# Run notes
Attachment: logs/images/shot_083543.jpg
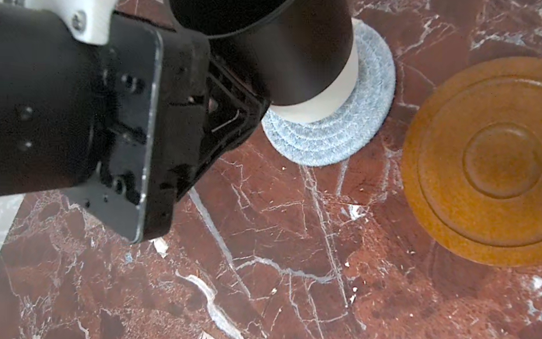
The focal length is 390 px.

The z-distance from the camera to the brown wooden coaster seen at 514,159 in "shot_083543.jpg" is 20.9 cm.
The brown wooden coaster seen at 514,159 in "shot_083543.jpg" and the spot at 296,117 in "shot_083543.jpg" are 13.0 cm apart.
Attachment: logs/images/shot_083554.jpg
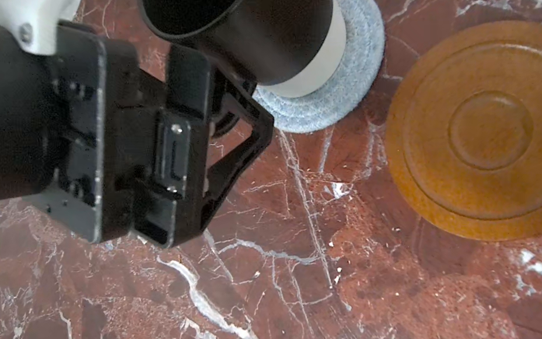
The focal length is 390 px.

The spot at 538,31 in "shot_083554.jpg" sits 19.7 cm from the camera.
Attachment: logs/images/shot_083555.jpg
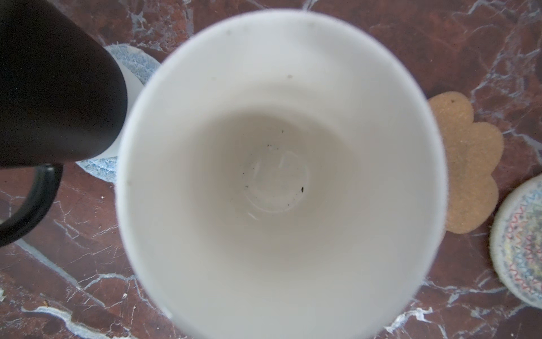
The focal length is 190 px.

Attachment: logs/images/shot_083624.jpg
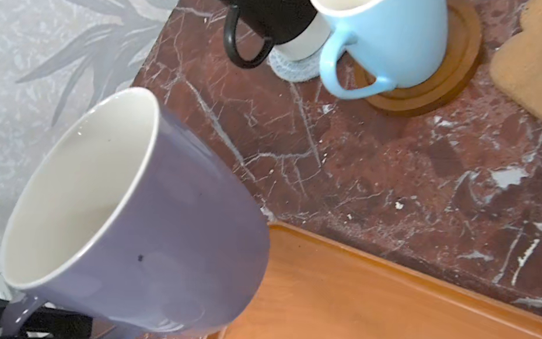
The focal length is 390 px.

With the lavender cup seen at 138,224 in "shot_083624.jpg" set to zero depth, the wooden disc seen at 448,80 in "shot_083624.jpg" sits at 16.4 cm.
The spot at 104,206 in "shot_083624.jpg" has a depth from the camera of 21.3 cm.
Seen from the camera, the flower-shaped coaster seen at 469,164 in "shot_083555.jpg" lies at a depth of 15.2 cm.
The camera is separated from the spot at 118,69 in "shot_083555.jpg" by 12.1 cm.
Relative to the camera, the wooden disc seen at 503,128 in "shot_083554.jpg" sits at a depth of 20.0 cm.
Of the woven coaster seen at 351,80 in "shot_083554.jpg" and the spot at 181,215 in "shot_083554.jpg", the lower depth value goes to the spot at 181,215 in "shot_083554.jpg".
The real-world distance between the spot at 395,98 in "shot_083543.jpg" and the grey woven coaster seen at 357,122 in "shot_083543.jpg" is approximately 2.9 cm.
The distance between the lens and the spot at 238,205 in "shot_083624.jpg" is 18.5 cm.
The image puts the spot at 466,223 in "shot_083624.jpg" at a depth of 27.0 cm.
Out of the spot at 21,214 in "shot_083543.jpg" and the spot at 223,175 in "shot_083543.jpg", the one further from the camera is the spot at 21,214 in "shot_083543.jpg".
